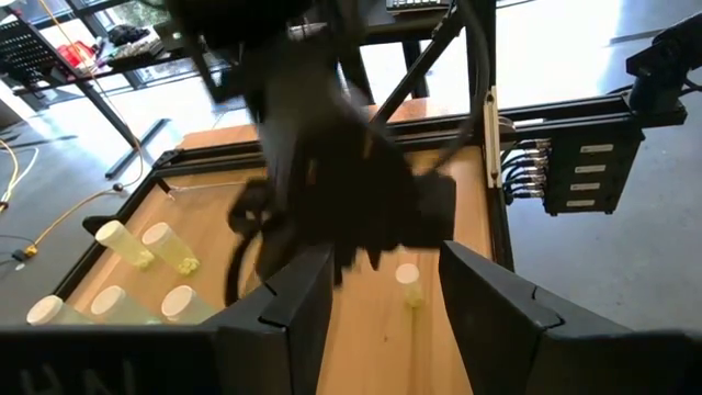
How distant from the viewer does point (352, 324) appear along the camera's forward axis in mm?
448

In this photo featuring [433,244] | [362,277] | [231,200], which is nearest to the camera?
[433,244]

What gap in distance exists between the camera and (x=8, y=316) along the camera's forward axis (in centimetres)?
194.4

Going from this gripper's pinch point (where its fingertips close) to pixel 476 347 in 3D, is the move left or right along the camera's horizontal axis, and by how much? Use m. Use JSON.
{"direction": "right", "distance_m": 0.018}

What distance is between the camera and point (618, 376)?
1.67 inches

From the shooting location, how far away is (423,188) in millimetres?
263

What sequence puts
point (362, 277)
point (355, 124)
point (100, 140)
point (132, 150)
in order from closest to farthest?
point (355, 124) → point (362, 277) → point (132, 150) → point (100, 140)

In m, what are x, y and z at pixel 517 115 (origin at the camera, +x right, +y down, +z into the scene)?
(0.281, -0.147, 0.610)

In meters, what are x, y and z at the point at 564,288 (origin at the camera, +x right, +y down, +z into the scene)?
(0.727, 0.301, 1.220)

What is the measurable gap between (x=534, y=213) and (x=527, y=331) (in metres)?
1.578

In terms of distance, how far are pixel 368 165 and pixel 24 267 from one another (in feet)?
9.810

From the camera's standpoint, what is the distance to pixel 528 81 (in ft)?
7.161

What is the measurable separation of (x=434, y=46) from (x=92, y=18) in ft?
12.683

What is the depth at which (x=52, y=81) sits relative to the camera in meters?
2.106

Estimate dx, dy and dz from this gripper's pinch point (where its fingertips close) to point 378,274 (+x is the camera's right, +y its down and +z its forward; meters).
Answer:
(0.024, 0.083, 0.380)

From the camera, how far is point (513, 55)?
2446 mm

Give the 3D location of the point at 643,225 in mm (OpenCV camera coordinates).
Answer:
(1072, 91, 1303)

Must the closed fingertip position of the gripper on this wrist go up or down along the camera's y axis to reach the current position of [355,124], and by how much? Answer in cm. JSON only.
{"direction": "up", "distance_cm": 5.2}

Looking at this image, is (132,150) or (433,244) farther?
(132,150)

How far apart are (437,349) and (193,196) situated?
0.366 m

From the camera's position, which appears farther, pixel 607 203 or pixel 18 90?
pixel 18 90

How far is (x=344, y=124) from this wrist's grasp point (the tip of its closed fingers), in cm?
7.0

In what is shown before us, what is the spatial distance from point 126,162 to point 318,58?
331.4 centimetres

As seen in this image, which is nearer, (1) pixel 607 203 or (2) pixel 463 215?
(2) pixel 463 215

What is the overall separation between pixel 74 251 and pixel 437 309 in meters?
2.588

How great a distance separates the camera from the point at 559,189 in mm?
634

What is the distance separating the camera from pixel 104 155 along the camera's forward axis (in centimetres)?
310.8
